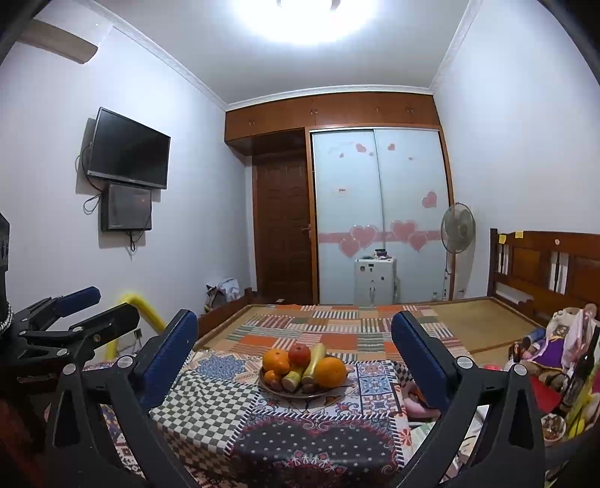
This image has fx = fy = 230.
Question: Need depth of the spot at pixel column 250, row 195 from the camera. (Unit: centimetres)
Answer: Approx. 318.3 cm

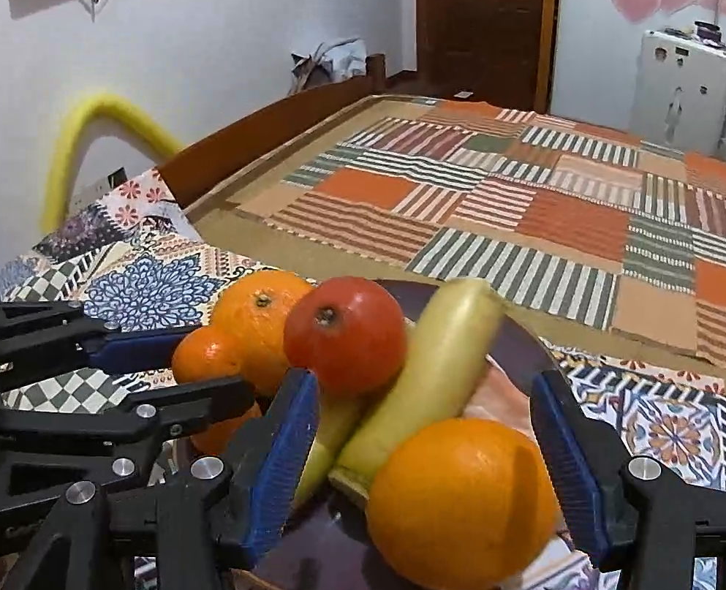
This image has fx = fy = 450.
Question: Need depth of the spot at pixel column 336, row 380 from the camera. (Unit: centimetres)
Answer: Approx. 16.8 cm

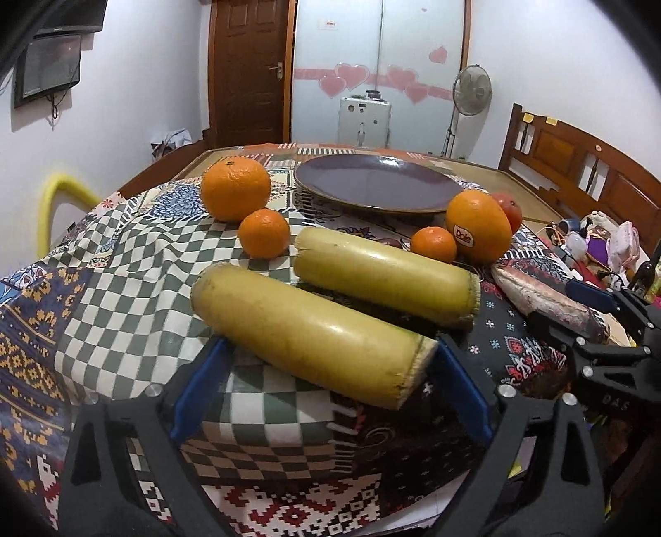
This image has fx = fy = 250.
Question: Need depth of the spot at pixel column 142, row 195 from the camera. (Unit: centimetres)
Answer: Approx. 28.4 cm

